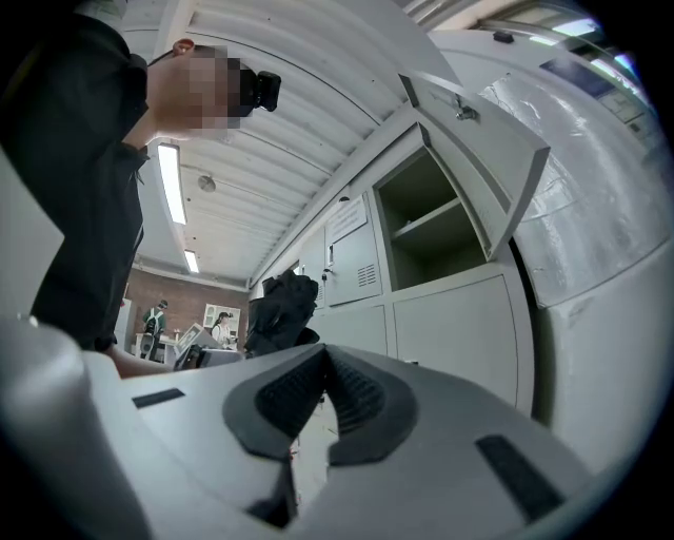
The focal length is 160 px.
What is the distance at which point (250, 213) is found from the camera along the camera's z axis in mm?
2087

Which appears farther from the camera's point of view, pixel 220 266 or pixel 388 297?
pixel 220 266

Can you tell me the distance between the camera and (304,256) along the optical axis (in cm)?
93.9

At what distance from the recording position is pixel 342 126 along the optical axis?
1132 millimetres

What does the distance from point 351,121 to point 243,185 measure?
1368 mm

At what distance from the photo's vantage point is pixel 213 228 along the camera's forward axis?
2.26m

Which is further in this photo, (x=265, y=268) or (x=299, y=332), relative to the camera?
(x=265, y=268)

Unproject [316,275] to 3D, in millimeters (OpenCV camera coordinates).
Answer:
(-71, 30, 765)

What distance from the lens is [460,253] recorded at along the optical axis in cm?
55.9

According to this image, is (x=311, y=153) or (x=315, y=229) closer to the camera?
(x=311, y=153)

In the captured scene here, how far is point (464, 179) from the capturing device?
0.839ft

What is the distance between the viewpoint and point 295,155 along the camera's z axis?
1.39 meters

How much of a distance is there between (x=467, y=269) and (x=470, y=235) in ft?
0.48

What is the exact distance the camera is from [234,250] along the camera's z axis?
291.8 cm

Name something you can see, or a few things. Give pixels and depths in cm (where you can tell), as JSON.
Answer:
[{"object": "locker", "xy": [432, 211]}, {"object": "umbrella", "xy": [279, 305], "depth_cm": 22.4}]

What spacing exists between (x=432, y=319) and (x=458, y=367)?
116 mm

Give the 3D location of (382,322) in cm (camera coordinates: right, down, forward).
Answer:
(14.2, 14.4, 41.4)

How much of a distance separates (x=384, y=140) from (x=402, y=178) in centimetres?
100.7
